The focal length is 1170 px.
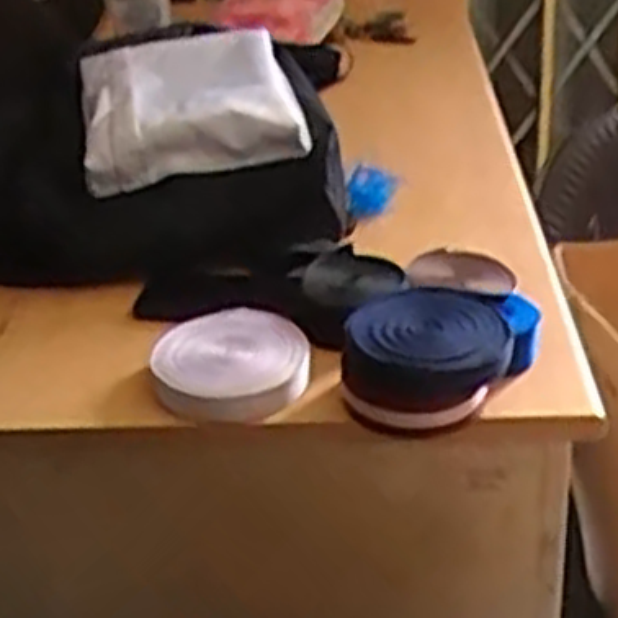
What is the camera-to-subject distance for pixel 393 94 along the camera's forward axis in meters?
1.678

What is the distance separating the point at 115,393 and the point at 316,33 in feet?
2.949

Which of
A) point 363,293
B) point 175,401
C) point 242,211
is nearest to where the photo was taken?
point 175,401

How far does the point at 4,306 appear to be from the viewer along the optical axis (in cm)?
105.2

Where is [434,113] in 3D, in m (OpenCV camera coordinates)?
(0.183, -0.287, 1.721)

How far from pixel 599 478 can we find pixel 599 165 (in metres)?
0.550

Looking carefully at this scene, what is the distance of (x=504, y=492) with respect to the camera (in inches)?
38.55

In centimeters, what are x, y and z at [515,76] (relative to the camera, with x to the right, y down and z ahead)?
(37.5, -42.4, 213.3)

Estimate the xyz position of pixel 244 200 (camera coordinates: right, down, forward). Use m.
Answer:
(-0.063, -0.105, 1.127)

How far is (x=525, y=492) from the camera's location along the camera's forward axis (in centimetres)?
98.4

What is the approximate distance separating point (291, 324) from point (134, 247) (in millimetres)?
193

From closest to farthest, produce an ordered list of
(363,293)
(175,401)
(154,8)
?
1. (175,401)
2. (363,293)
3. (154,8)

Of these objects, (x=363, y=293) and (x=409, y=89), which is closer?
(x=363, y=293)

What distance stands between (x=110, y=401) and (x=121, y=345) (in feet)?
0.281

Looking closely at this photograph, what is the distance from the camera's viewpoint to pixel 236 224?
1116 millimetres

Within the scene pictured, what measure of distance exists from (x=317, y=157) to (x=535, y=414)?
0.349 metres

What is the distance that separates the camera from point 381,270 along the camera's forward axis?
3.391 feet

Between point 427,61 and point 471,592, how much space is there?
0.986 meters

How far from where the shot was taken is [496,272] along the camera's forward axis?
1018mm

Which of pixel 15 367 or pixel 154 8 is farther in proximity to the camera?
pixel 154 8

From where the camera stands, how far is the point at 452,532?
3.227ft

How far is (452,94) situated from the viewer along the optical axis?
5.774ft
